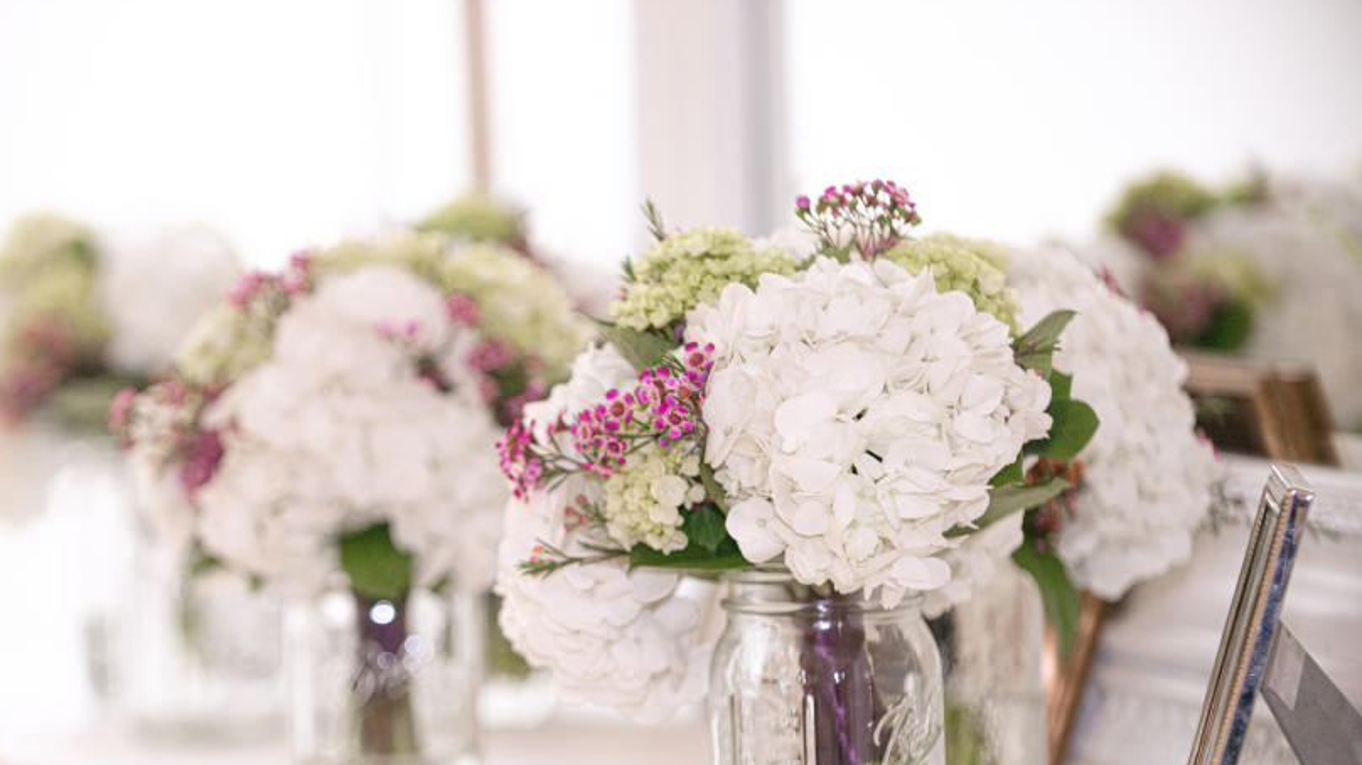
Which one is farther, camera-wise: the spot at pixel (351, 728) or the white hydrangea bloom at (858, 422)?
spot at pixel (351, 728)
Estimate, in the real 3D scene, the distance from the white hydrangea bloom at (858, 422) to the purple flower sprig at (614, 425). In centimeters, please. Leave out the unit.
10.7
Give me the direct distance from the flower bouquet at (801, 531) to the silver picture frame at (1226, 718). In centimeters, please. Leave out the unit.
21.1
How far from the camera would you say the flower bouquet at (801, 531) is? In centimeters, please. Leave out the unit.
110.4
Given 70 cm, is the silver picture frame at (1226, 718) nearer the camera than that? Reply YES or NO.
NO
Quick one: depth of the purple flower sprig at (614, 425)? In centimeters, please. Leave out the unit.
114.2
How far off is the spot at pixel (275, 508) from the spot at pixel (1140, 614)? In centimeters, please. Leave out the unit.
47.4
Is the spot at pixel (275, 508) nearer the camera than the spot at pixel (973, 344), or is it the reverse?
spot at pixel (973, 344)
